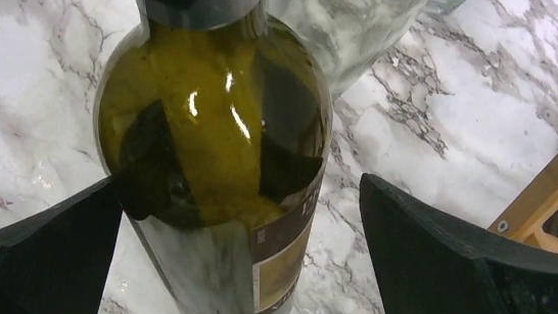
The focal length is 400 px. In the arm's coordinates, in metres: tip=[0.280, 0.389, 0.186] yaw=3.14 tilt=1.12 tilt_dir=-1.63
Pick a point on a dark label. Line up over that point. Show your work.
Dark label: at (278, 242)
Going straight down, the gripper lands at: (239, 185)
Error right in the picture ≈ 0.010 m
Error up in the picture ≈ -0.020 m
Picture right, in the arm's axes = (cos(yaw), sin(yaw)) = (cos(3.14), sin(3.14)) = (-1.000, 0.002)
Picture up, in the arm's axes = (-sin(yaw), cos(yaw)) = (-0.002, -1.000)
Move = error right · picture right + error up · picture up = 0.010 · (-1.000, 0.002) + (-0.020) · (-0.002, -1.000) = (-0.010, 0.020) m
New position = tip + move = (0.280, 0.389) + (-0.010, 0.020) = (0.270, 0.409) m
Distance to move = √((-0.010)² + 0.020²) = 0.022 m
Lined up before the move (within 0.02 m)? 0.022 ≥ 0.02, so no
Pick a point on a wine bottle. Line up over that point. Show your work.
Wine bottle: at (215, 106)
Going straight down, the gripper lands at: (239, 185)
Error right in the picture ≈ -0.010 m
Error up in the picture ≈ 0.011 m
Picture right, in the arm's axes = (cos(yaw), sin(yaw)) = (cos(3.14), sin(3.14)) = (-1.000, 0.002)
Picture up, in the arm's axes = (-sin(yaw), cos(yaw)) = (-0.002, -1.000)
Move = error right · picture right + error up · picture up = -0.010 · (-1.000, 0.002) + 0.011 · (-0.002, -1.000) = (0.010, -0.011) m
New position = tip + move = (0.280, 0.389) + (0.010, -0.011) = (0.290, 0.378) m
Distance to move = √(0.010² + (-0.011)²) = 0.015 m
Lined up before the move (within 0.02 m)? 0.015 < 0.02, so yes
